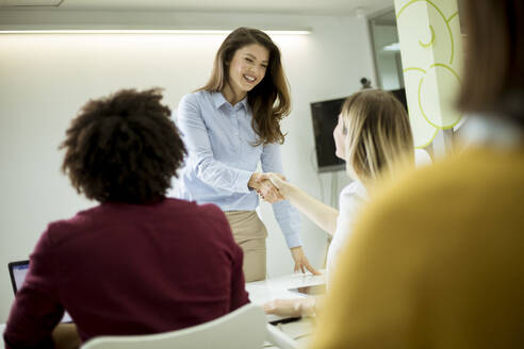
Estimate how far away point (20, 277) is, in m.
1.79
